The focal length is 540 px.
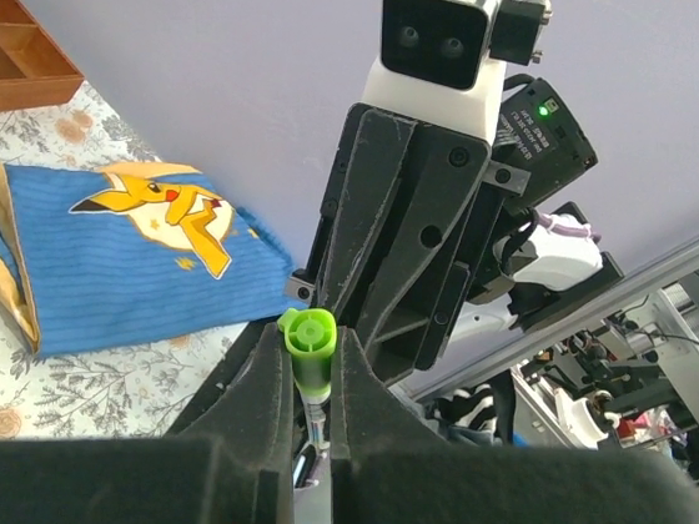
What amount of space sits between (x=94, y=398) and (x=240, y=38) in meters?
0.54

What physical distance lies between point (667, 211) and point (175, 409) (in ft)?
2.25

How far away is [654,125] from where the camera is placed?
27.93 inches

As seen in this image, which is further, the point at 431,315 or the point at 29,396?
the point at 29,396

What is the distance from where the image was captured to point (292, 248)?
901 mm

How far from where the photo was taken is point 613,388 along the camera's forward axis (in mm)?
1458

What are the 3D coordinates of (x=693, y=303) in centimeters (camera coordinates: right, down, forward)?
(60.8, 7.4, 97.1)

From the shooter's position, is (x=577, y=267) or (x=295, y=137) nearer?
(x=577, y=267)

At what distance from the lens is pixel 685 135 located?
70.8 cm

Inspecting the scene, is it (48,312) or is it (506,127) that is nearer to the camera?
(506,127)

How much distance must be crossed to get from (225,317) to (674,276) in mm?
627

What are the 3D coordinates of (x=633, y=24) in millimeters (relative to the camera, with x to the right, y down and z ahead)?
(345, -290, 667)

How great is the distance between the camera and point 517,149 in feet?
0.91

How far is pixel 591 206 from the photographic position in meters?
0.76

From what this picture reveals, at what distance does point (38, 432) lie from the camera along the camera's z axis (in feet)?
1.45

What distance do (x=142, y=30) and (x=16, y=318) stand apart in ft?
1.70

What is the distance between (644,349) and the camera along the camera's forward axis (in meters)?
1.02

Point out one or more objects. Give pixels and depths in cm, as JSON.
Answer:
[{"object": "green cap", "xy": [306, 334], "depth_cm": 12.3}]
